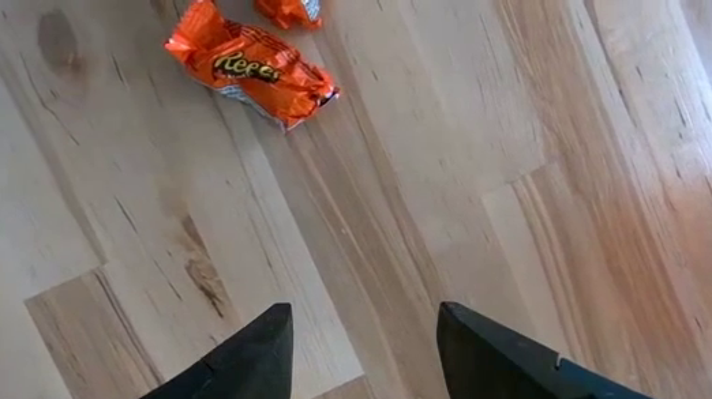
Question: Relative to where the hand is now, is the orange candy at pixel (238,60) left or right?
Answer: Left.

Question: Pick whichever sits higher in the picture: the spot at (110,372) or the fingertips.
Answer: The fingertips.

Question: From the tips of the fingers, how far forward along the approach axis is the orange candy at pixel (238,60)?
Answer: About 11.0 centimetres.

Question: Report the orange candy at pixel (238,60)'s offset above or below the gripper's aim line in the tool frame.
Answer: Up 6.3 centimetres.

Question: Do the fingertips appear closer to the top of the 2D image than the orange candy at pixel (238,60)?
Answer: No.

